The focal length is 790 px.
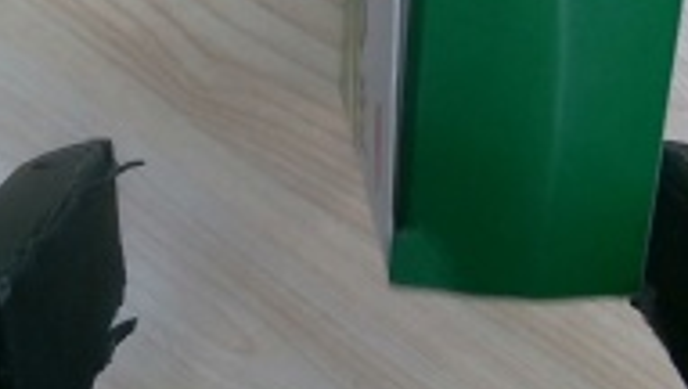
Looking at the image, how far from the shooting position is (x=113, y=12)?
208mm

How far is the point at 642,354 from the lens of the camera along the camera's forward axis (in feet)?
0.812

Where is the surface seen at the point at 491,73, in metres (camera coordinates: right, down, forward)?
(0.014, -0.011, 0.073)

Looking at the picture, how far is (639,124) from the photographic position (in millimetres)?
76

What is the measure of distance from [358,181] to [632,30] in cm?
15.5

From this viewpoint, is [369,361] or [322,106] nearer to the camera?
[322,106]

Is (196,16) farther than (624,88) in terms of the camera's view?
Yes

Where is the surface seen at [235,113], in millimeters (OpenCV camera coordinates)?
(-30, -23, 217)

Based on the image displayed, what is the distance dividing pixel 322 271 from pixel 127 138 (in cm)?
6.8

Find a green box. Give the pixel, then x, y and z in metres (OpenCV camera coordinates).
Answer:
(545, 19), at (0.018, -0.016, 0.071)

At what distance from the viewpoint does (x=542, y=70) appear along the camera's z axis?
0.239ft

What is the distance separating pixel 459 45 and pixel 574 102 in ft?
0.040

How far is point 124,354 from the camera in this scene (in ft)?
0.772

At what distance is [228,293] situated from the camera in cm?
23.2

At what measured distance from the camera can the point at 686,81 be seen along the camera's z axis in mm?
224

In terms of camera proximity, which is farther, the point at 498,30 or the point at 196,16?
the point at 196,16

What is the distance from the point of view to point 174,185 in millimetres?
222

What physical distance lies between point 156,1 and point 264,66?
0.111 feet
